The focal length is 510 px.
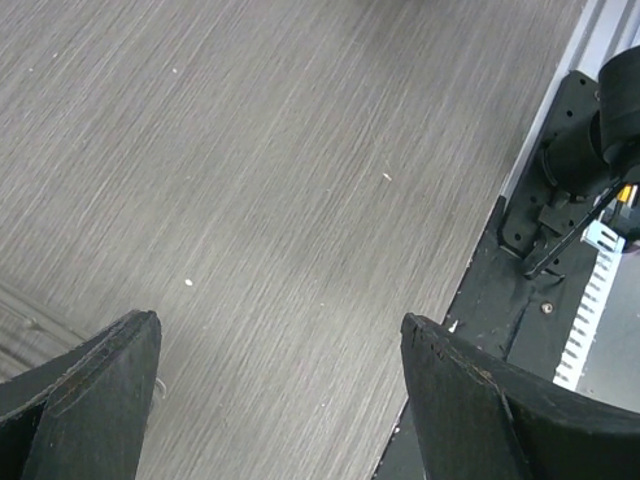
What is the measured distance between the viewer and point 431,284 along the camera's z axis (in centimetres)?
42.2

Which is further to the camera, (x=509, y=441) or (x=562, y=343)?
(x=562, y=343)

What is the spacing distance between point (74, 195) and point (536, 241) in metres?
0.377

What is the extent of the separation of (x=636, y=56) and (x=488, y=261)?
17.9cm

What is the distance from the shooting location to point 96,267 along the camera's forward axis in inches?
14.03

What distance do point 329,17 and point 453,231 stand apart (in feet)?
0.715

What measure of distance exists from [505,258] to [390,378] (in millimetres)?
148

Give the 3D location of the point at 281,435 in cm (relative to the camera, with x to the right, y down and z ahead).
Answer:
(-2.8, 14.1, 36.2)

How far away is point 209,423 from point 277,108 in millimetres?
253

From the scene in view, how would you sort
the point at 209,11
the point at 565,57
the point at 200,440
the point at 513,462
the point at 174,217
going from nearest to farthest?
1. the point at 513,462
2. the point at 200,440
3. the point at 174,217
4. the point at 209,11
5. the point at 565,57

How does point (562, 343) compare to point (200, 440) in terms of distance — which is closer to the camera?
point (200, 440)

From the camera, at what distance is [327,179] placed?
0.420m

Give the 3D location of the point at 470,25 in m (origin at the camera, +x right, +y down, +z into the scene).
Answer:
(0.142, -0.204, 0.498)

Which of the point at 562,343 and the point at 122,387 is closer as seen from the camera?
the point at 122,387

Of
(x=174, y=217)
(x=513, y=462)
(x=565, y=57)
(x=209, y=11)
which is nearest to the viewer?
(x=513, y=462)

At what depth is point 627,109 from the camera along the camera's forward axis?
0.356 meters

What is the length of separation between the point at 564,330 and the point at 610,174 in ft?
0.438

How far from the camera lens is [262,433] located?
0.359m

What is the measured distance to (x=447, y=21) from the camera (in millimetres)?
492

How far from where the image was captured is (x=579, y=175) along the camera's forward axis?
43.5cm

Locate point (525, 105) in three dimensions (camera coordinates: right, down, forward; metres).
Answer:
(0.192, -0.125, 0.492)

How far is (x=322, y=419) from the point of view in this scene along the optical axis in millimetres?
373

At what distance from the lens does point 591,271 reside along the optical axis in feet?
1.519
